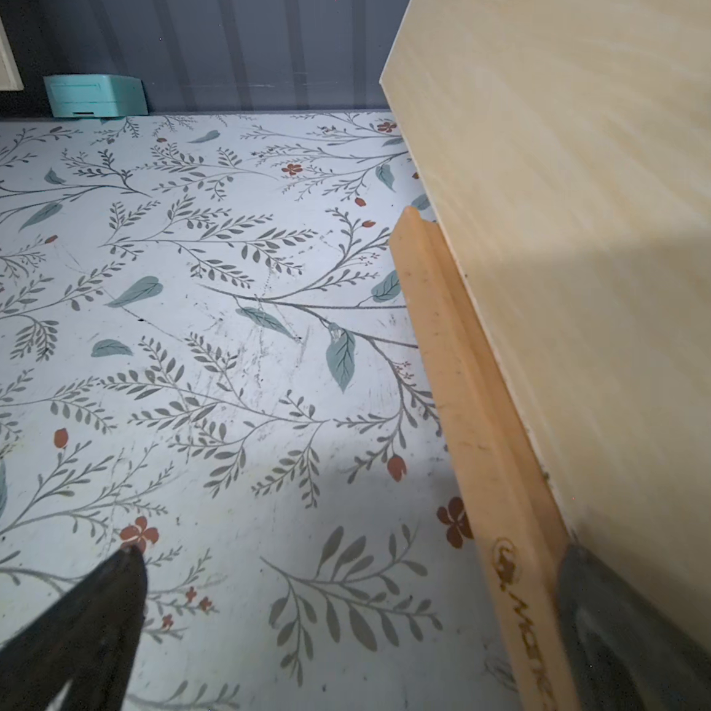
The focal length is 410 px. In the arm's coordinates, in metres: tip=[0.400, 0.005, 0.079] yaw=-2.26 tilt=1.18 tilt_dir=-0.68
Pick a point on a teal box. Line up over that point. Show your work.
Teal box: pixel (95, 96)
Going straight down, the gripper lands at: (360, 625)
Gap right in the image ≈ -0.227 m
Gap up in the image ≈ 0.351 m
Image right, in the arm's axes = (cos(yaw), sin(yaw)) = (cos(-2.26), sin(-2.26)) = (-0.636, -0.772)
Image up, in the arm's axes = (-sin(yaw), cos(yaw)) = (0.772, -0.636)
Move = gap right · image right + gap up · image up = -0.227 · (-0.636, -0.772) + 0.351 · (0.772, -0.636) = (0.415, -0.048) m
Goal = tip + move = (0.400, 0.005) + (0.415, -0.048) = (0.815, -0.043) m
Length of the move = √(0.415² + (-0.048)²) = 0.418 m
Lined up already (within 0.02 m)? 0.418 ≥ 0.02, so no
